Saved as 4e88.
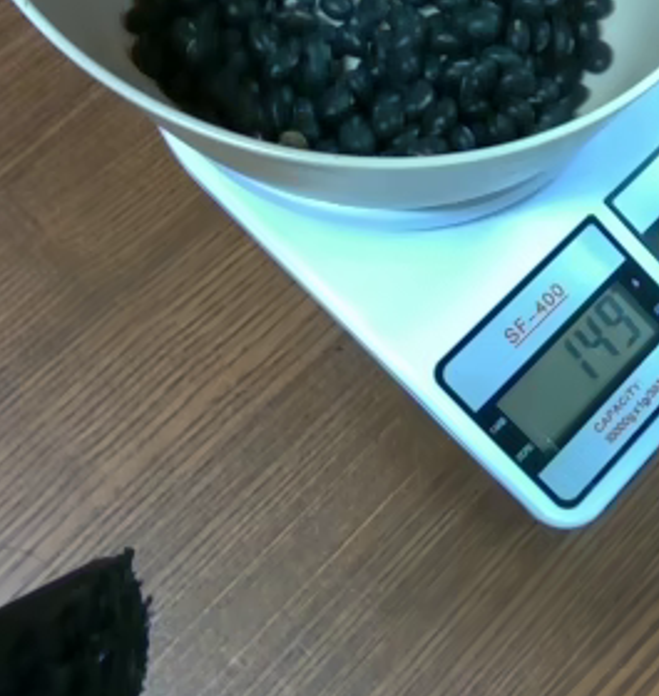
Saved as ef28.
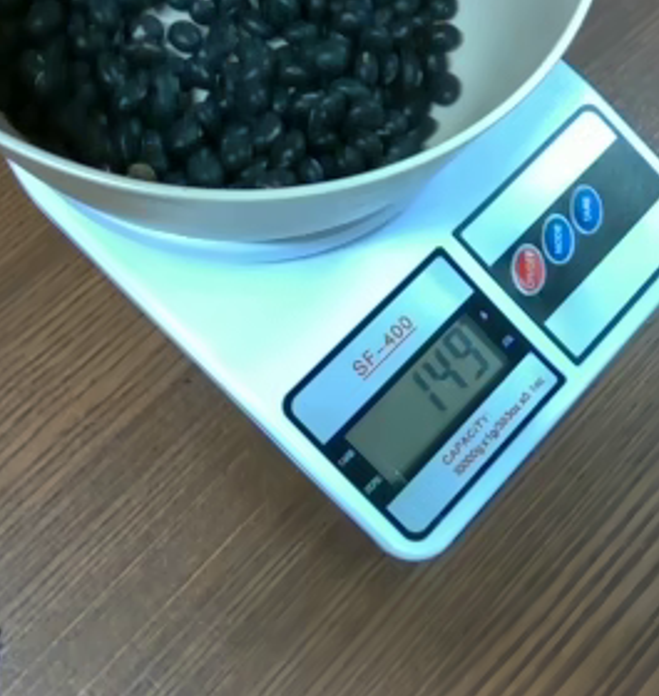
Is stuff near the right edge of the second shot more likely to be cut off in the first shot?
yes
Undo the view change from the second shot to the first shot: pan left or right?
right
